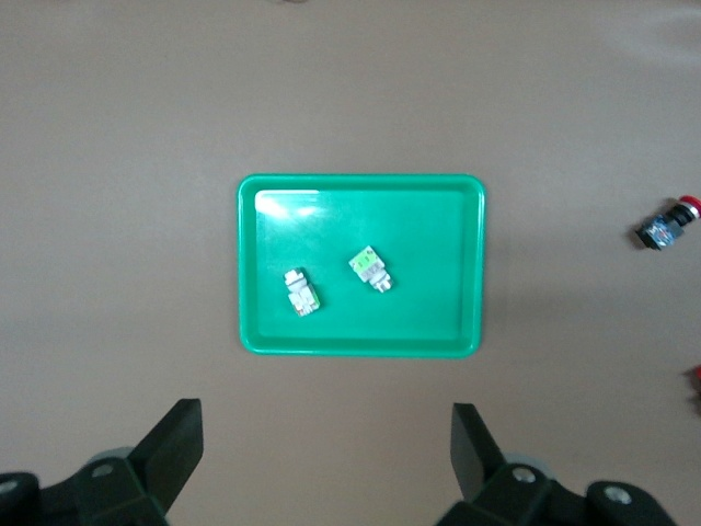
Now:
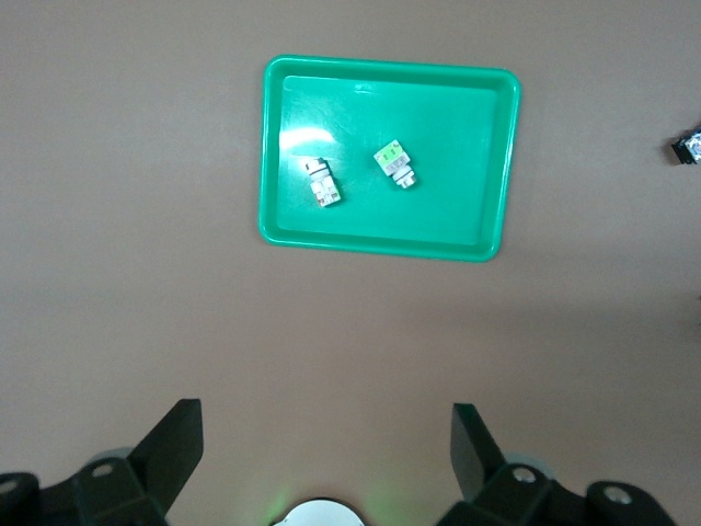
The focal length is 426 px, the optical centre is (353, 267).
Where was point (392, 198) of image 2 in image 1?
[370, 301]
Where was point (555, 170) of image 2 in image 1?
[527, 262]
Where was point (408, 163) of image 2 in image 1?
[383, 268]
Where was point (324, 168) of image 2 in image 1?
[302, 278]
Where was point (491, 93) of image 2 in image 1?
[458, 195]
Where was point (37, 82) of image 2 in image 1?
[18, 213]
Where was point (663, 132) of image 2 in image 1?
[625, 219]
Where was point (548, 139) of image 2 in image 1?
[517, 234]
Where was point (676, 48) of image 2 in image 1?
[625, 144]
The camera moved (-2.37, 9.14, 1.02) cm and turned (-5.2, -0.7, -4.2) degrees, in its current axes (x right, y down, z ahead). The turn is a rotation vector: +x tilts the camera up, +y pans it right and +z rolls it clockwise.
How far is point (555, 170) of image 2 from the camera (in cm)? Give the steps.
Match in image 1: (527, 262)
Lens distortion: small
With the camera's turn undone = (527, 262) rotated by (5.2, 0.7, 4.2) degrees = (535, 236)
Disparity in y = 236 - 170 = 66 px
Pixels from centre = 236 - 267 = -31 px
Depth = (focal length * move down - pixels from centre * move ahead) / disparity = (426 * 9.14 - (-31) * 1.02) / 66 = (3893.64 - (-31.62)) / 66 = 3925.26 / 66 = 59.5 cm
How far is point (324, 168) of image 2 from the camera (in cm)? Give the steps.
Match in image 1: (302, 278)
Lens distortion: small
With the camera's turn undone = (302, 278) rotated by (5.2, 0.7, 4.2) degrees = (308, 236)
Disparity in y = 236 - 168 = 68 px
Pixels from centre = 236 - 267 = -31 px
Depth = (focal length * move down - pixels from centre * move ahead) / disparity = (426 * 9.14 - (-31) * 1.02) / 68 = (3893.64 - (-31.62)) / 68 = 3925.26 / 68 = 57.7 cm
